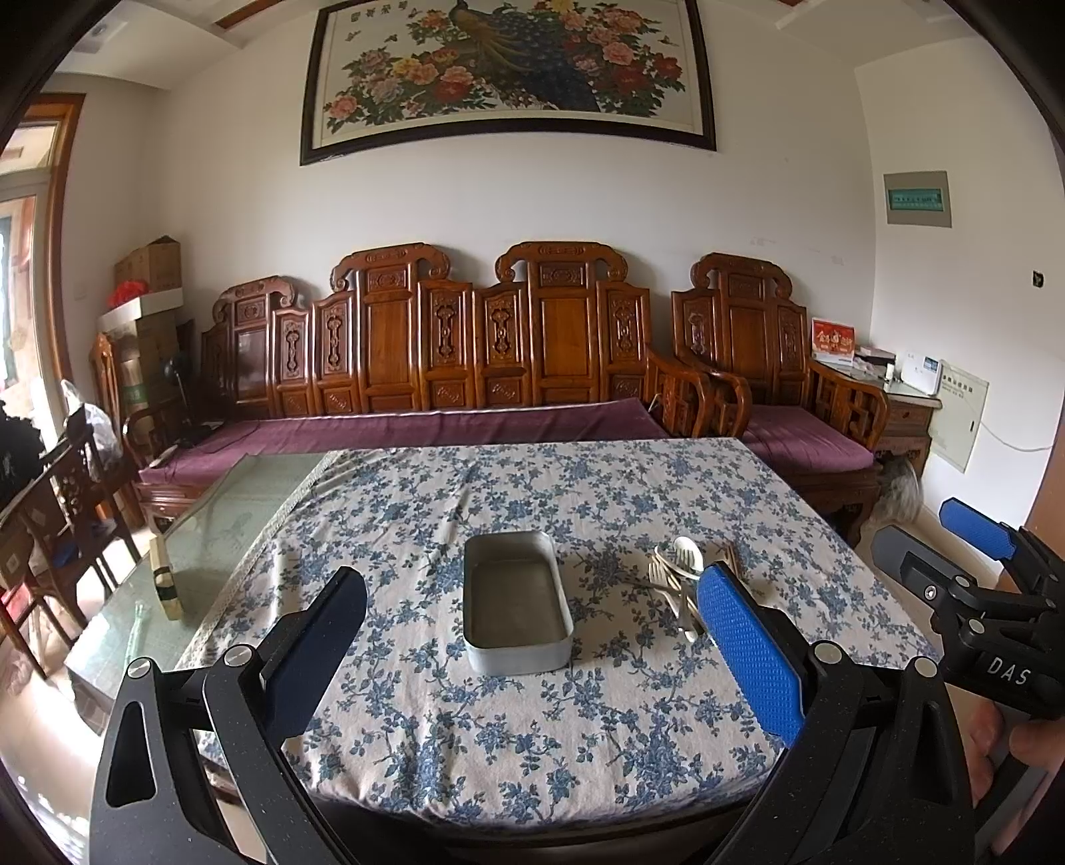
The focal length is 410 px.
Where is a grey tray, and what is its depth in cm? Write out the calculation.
Location: (516, 611)
Edges: (463, 607), (566, 599)
Size in the image = sqrt((566 - 463)^2 + (607 - 599)^2) = 103 px
Real size: about 13.5 cm
Distance = focal length * real size / size in the image = 410 * 13.5 / 103 = 53.7 cm
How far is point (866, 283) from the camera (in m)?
1.473
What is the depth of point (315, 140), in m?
1.216
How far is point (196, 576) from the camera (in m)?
0.517
